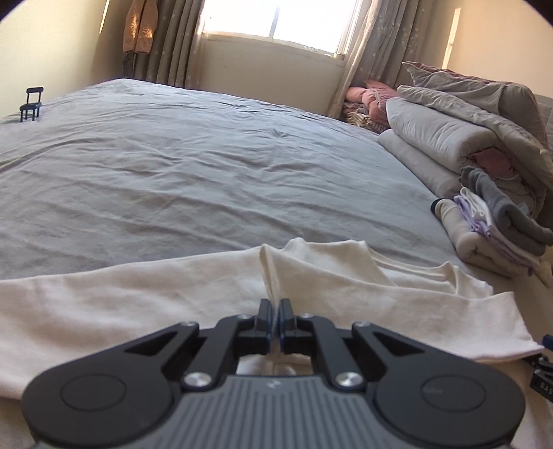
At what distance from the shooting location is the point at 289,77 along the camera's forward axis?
76.07 inches

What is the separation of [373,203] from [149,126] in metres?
0.49

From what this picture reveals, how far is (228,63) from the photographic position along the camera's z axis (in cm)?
184.8

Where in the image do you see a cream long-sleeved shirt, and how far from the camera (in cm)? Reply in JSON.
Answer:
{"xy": [173, 294], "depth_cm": 17.2}

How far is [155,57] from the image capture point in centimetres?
165.9

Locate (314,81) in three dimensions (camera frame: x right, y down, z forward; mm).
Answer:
(363, -1426, 1937)

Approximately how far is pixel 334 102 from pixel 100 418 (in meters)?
2.34

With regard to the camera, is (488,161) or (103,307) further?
(488,161)

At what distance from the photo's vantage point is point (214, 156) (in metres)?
0.40

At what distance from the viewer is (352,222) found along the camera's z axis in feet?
1.07

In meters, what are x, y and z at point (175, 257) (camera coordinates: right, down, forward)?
(-0.080, 0.011, 0.202)

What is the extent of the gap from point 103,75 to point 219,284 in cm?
242.9

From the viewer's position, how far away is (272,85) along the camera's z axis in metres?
1.97

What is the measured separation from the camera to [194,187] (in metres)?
0.30

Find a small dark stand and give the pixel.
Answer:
(31, 103)

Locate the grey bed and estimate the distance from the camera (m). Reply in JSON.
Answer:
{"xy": [206, 155], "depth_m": 0.396}

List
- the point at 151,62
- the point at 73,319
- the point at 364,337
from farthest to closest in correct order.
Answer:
the point at 151,62 → the point at 73,319 → the point at 364,337

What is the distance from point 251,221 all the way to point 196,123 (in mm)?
421

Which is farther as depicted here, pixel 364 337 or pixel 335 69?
pixel 335 69

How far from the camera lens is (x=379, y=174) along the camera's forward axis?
0.57 meters
